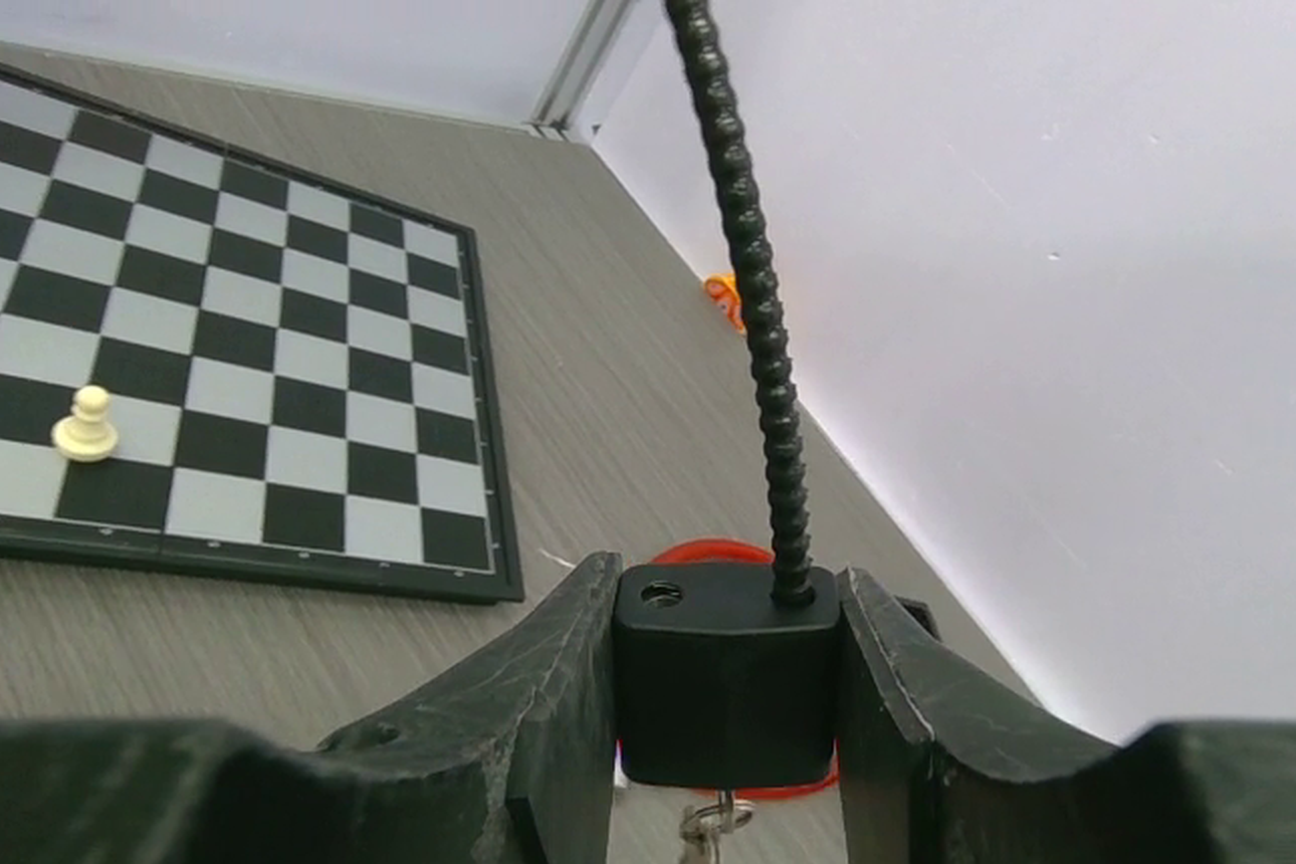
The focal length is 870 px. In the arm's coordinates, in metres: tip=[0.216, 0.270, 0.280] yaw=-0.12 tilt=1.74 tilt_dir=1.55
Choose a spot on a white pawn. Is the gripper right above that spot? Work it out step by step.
White pawn: at (83, 437)
Going straight down, the gripper lands: below the image
Gap right in the image ≈ -0.175 m
Gap up in the image ≈ 0.180 m
Image right, in the arm's axes = (cos(yaw), sin(yaw)) = (cos(-0.12), sin(-0.12)) = (0.993, -0.120)
Image up, in the arm's axes = (-sin(yaw), cos(yaw)) = (0.120, 0.993)
Move = gap right * image right + gap up * image up = -0.175 * (0.993, -0.120) + 0.180 * (0.120, 0.993) = (-0.152, 0.200) m
New position = tip + move = (0.216, 0.270) + (-0.152, 0.200) = (0.064, 0.470) m
Length of the move = sqrt((-0.152)^2 + 0.200^2) = 0.251 m
Lined up (within 0.02 m)? 0.251 >= 0.02, so no
